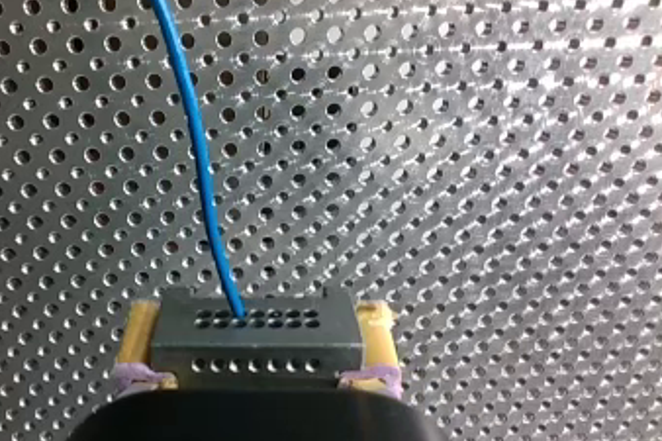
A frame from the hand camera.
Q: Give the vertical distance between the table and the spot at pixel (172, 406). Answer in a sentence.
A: Its height is 27.0 centimetres.
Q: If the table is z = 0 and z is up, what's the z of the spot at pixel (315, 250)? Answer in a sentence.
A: Its height is 0.0 centimetres.
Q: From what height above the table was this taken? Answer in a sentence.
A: The camera is at 33.6 centimetres.
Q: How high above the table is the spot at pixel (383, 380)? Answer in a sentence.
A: Its height is 24.0 centimetres.
